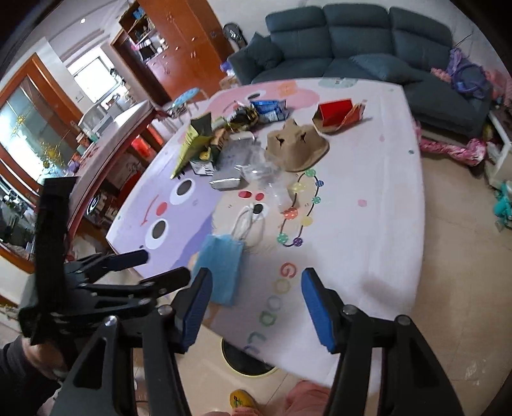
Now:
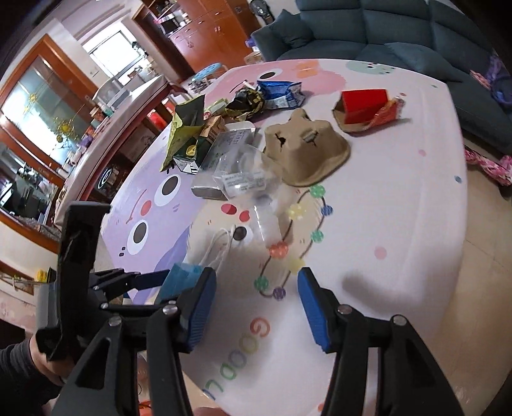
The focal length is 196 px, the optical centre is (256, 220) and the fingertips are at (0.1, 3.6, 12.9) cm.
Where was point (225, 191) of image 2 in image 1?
[245, 177]
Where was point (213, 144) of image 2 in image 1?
[222, 150]
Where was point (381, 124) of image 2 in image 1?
[349, 124]
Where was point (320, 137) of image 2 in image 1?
[307, 136]
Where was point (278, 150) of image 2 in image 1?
[278, 149]
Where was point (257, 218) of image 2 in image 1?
[270, 195]
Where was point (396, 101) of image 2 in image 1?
[358, 107]
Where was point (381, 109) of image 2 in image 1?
[348, 113]
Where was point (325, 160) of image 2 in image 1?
[312, 152]
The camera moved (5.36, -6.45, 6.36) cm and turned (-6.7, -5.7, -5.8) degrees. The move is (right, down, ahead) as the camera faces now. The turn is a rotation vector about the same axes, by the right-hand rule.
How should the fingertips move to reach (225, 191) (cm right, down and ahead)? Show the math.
Match in image 1: (245, 177)
Lens distortion: small
With the camera's turn undone = (245, 177) rotated by (6.7, 5.7, 5.8) degrees = (270, 152)
Shift in x = 270 − 225 = 45 px
Pixels from centre = 270 − 256 = 14 px
Depth = (focal length × move right − pixels from centre × move ahead) / shift = (196 × 5.36 − 14 × 6.36) / 45 = (1050.56 − 89.04) / 45 = 961.52 / 45 = 21.4 cm
Right of the camera = (x − centre x) × depth / focal length = (225 − 256) × 21.4 / 196 = -3.4 cm
Down from the camera = (y − centre y) × depth / focal length = (191 − 220) × 21.4 / 196 = -3.2 cm
From the fingertips = (right, down, depth) − fingertips = (-3.4, -3.2, 21.4) − (0.1, 3.6, 12.9) = (-3.5, -6.8, 8.5) cm
Between the fingers? no
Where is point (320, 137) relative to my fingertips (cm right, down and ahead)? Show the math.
Match in image 1: (307, 136)
Lens distortion: too large to triangulate
Depth ≈ 19.4 cm
Right of the camera ≈ 7.0 cm
Down from the camera ≈ -9.1 cm
From the fingertips = (right, down, depth) − fingertips = (7.0, -9.1, 19.4) − (0.1, 3.6, 12.9) = (6.9, -12.7, 6.5) cm
Between the fingers? no
